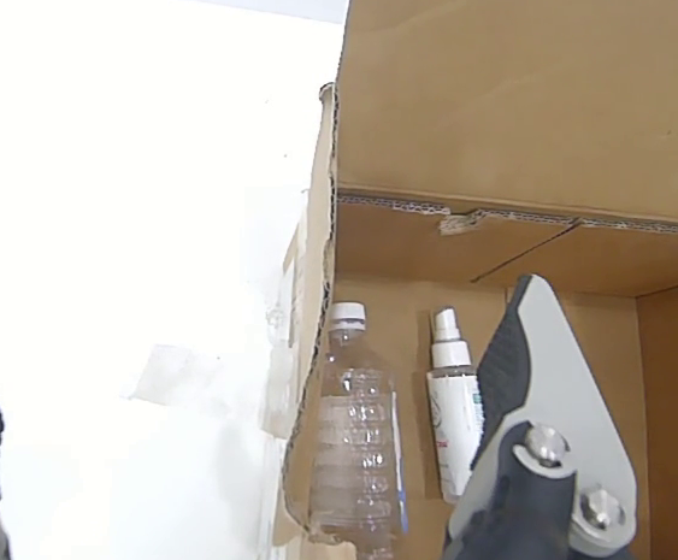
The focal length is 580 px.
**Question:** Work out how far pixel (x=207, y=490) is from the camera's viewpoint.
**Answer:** It's about 42.5cm away.

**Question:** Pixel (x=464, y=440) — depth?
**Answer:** Roughly 43.3cm.

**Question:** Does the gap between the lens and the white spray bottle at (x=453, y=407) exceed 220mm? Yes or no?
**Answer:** Yes

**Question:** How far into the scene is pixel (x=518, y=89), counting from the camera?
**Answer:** 30.1cm or so.

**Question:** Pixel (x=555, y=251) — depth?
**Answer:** Pixel (x=555, y=251) sits about 40.5cm away.

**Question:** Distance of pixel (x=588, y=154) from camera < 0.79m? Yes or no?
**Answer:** Yes

